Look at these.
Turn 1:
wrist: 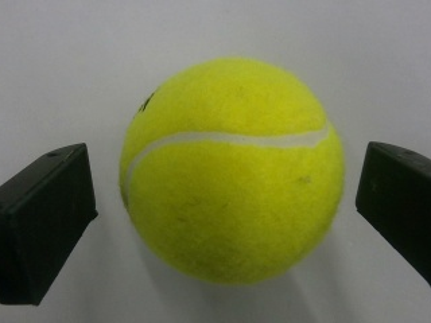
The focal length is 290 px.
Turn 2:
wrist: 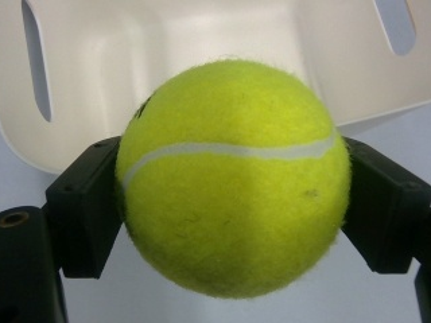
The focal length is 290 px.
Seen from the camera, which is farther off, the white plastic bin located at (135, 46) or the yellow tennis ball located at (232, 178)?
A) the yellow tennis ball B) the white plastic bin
B)
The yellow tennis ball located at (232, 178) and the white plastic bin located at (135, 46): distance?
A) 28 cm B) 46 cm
A)
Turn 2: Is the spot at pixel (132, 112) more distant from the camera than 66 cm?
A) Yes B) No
B)
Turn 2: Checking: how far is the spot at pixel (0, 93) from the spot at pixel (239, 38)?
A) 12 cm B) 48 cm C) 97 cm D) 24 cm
D)
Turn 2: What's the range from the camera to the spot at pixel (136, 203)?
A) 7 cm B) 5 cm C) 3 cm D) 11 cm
A)
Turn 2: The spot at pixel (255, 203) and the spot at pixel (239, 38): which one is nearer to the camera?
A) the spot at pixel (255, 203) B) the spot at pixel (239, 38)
A)
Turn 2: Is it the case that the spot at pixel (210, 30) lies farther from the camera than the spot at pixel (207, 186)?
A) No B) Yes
B)
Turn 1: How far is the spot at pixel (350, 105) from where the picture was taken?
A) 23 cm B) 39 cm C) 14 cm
C)
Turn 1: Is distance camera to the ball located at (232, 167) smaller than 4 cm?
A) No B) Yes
A)
